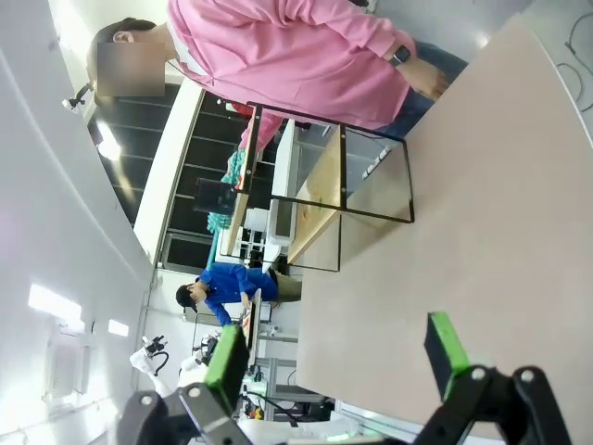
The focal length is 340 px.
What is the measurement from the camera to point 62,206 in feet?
7.29

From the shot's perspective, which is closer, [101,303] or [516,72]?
[516,72]

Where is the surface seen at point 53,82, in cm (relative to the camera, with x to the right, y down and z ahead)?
(-154.5, -98.1, 165.7)

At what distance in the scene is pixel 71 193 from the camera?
91.91 inches

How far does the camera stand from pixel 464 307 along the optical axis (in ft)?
1.42

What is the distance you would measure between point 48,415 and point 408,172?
3.07 metres

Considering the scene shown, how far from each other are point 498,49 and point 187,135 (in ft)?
17.36

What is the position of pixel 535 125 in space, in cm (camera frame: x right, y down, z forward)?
(31.4, -13.8, 33.9)

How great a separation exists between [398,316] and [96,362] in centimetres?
358.3

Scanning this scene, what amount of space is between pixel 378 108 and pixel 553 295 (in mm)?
629

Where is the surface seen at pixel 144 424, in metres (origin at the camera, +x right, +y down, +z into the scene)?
(-0.044, 0.057, 0.083)

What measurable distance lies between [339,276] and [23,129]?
198.5cm

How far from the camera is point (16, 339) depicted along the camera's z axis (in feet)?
5.46

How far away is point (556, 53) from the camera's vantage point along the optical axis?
872 mm

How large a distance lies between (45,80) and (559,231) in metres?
2.44

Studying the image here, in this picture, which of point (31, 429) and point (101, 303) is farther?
point (101, 303)

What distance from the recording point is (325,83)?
2.366ft

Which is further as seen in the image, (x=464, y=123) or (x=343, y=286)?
(x=343, y=286)

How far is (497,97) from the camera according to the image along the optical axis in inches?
16.49

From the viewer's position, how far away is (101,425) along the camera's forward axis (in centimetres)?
304.3

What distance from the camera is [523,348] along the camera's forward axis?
308mm

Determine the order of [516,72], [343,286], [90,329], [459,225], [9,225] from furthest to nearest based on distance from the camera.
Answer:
[90,329] → [9,225] → [343,286] → [459,225] → [516,72]

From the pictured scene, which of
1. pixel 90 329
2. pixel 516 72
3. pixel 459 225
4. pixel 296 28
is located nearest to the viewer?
pixel 516 72
